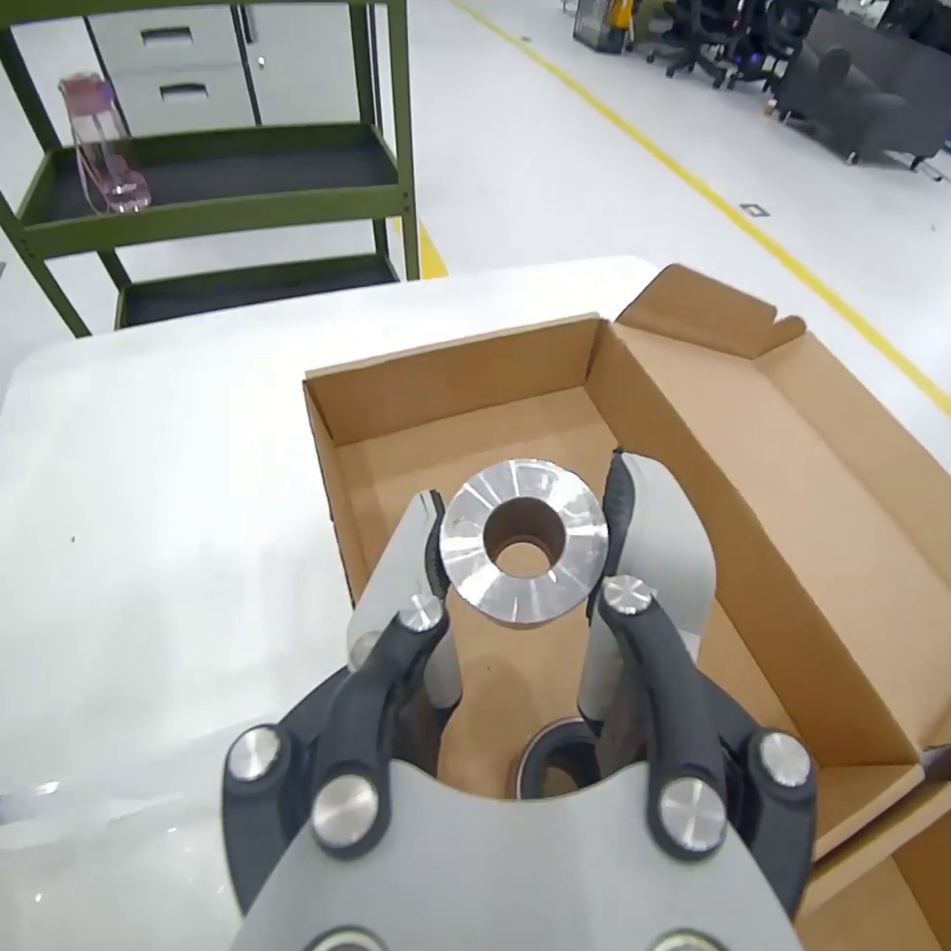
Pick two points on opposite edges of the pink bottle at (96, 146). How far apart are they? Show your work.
Real size ≈ 8.6 cm
Edge pixels: (76, 153), (127, 136)
Size in the image = √((127 - 76)² + (153 - 136)²) = 54 px
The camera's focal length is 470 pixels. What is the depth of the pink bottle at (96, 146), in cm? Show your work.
Depth = focal length × real size / size in the image = 470 × 8.6 / 54 = 74.9 cm
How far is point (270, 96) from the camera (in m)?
1.298
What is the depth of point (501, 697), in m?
0.251
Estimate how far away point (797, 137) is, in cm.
259.4
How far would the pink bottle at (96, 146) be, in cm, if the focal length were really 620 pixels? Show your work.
Depth = focal length × real size / size in the image = 620 × 8.6 / 54 = 98.7 cm
